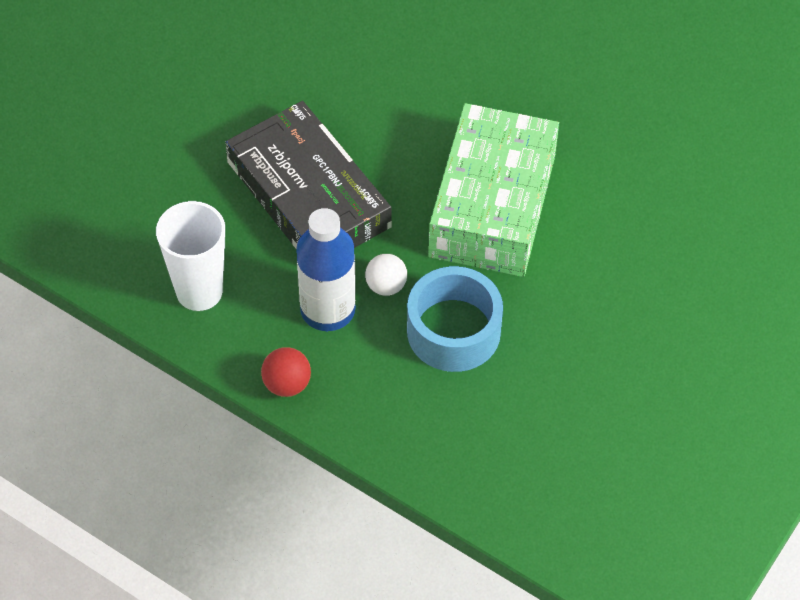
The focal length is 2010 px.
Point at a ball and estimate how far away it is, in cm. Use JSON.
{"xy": [286, 372], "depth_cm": 197.5}
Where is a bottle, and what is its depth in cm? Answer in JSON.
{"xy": [326, 272], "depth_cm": 196.2}
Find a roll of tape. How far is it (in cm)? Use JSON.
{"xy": [460, 290], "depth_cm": 205.9}
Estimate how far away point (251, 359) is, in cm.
203.6
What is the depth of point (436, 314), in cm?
206.6
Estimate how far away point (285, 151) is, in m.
2.13
